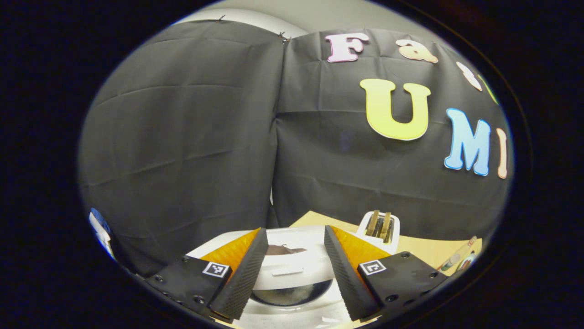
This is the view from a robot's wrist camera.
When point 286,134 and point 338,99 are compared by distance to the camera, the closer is point 338,99.
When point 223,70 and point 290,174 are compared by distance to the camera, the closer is point 223,70.
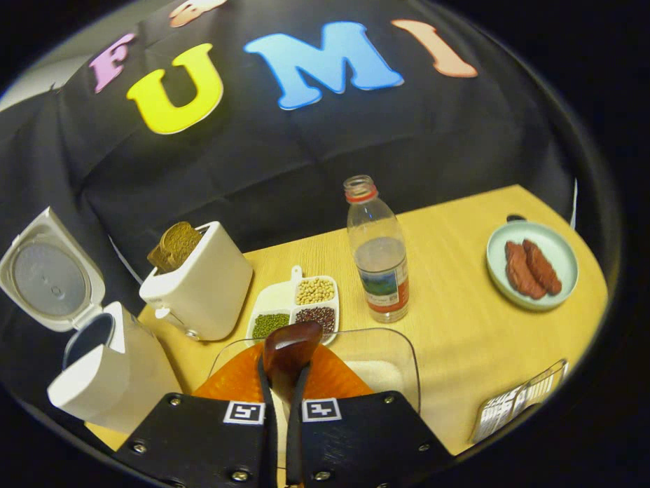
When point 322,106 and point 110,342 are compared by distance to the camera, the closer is point 110,342.
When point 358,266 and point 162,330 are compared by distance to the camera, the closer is point 358,266.
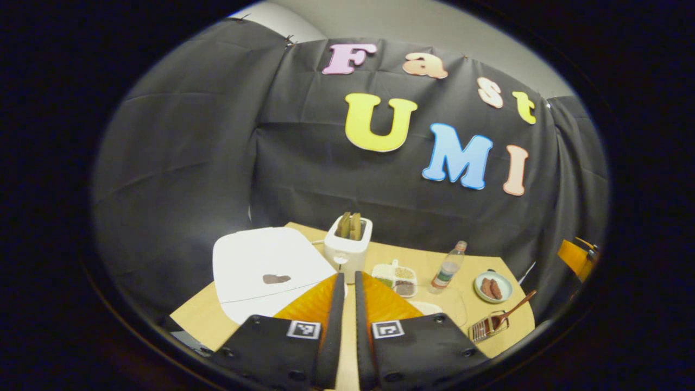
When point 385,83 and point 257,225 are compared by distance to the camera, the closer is point 385,83.
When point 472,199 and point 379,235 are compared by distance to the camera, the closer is point 472,199.
